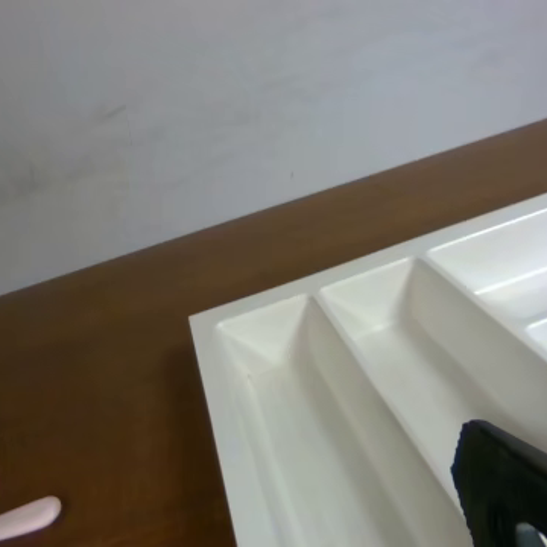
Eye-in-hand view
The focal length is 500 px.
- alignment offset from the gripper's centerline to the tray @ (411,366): right 128 mm; down 135 mm
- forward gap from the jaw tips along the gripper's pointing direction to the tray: 207 mm
